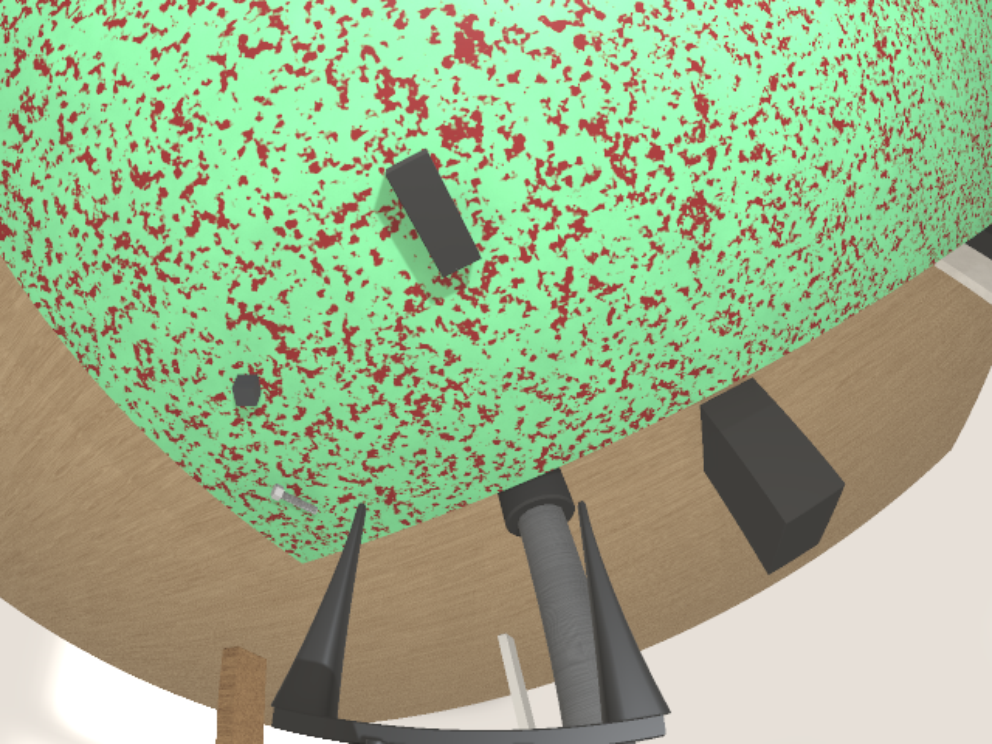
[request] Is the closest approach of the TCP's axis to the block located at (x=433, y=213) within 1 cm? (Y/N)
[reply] N
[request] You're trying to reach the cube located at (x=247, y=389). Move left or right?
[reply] left
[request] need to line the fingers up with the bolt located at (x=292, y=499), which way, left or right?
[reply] left
